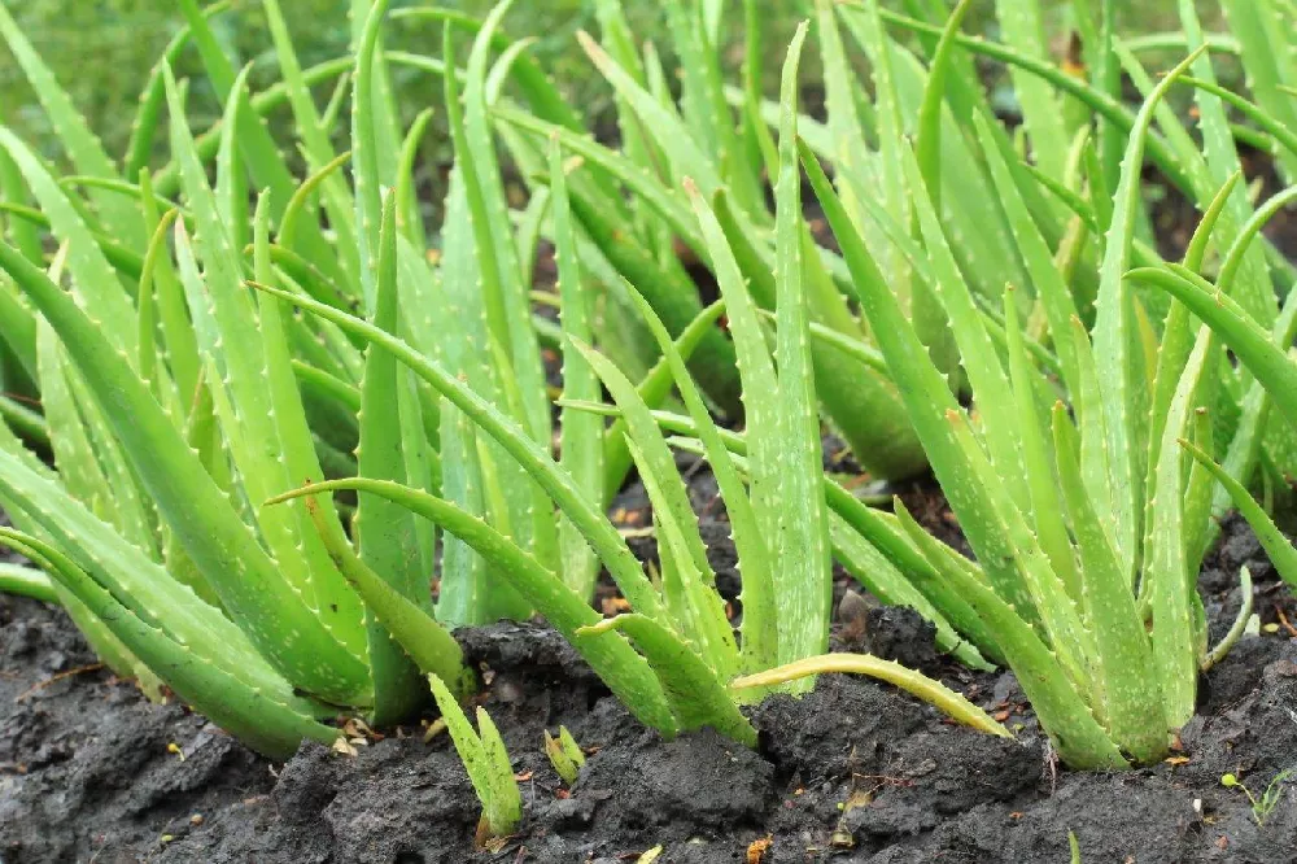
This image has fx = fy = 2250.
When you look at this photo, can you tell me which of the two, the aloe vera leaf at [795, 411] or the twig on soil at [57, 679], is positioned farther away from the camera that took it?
The twig on soil
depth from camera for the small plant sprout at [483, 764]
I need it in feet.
4.1 feet
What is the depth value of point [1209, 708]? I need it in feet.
4.2 feet
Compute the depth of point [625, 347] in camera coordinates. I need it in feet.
6.2 feet
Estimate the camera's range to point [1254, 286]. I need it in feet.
4.9 feet
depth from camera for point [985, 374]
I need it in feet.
4.2 feet
